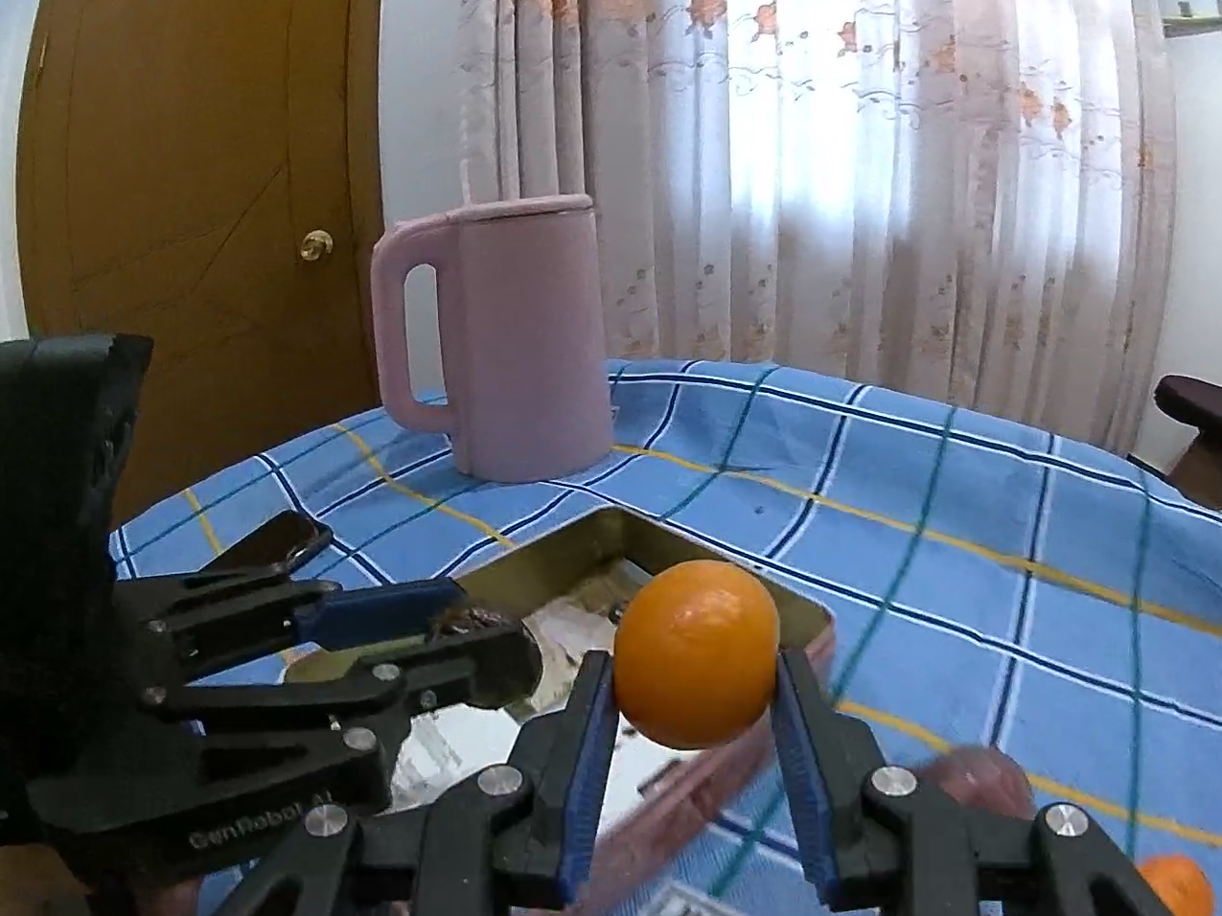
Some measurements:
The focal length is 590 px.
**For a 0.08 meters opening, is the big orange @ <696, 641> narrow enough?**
yes

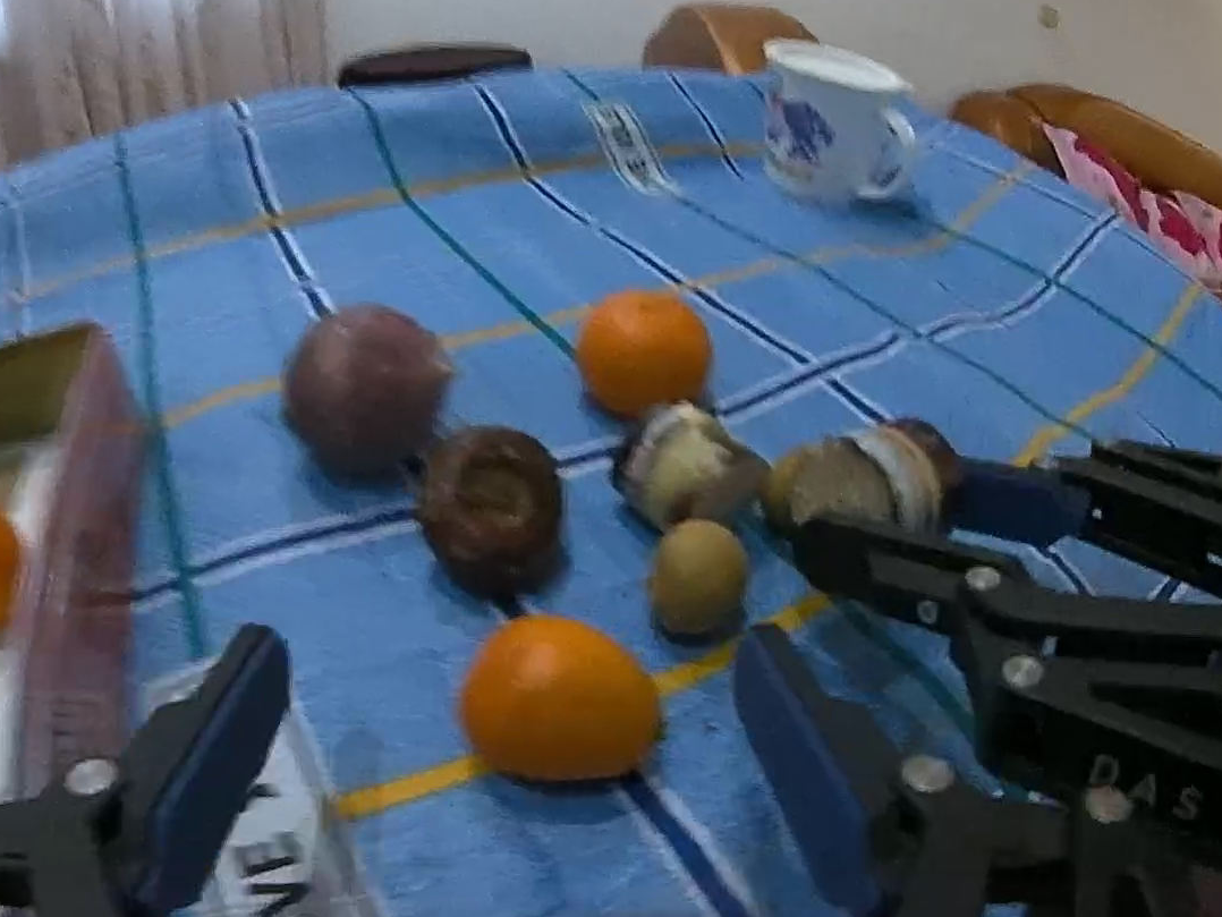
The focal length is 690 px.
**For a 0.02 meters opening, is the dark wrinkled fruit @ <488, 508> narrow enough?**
no

